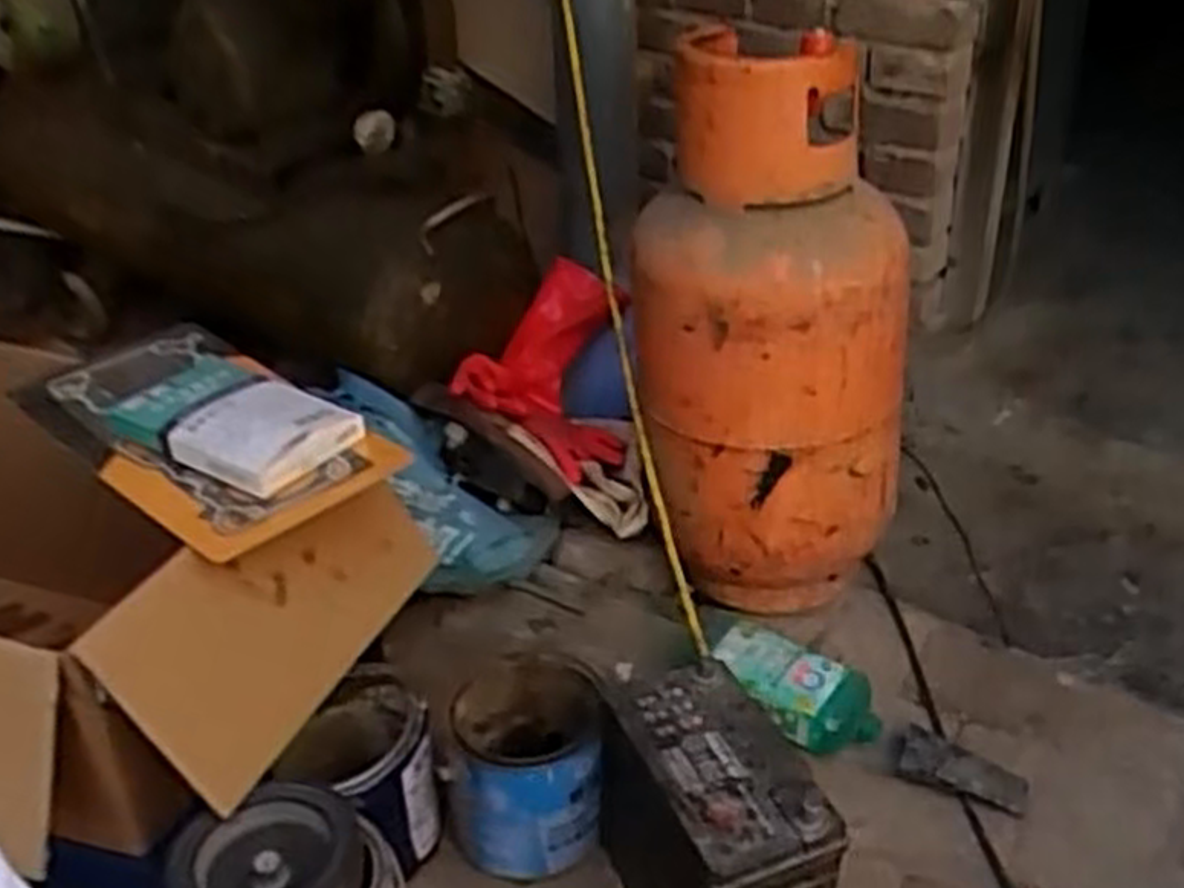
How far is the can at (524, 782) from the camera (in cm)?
115.4
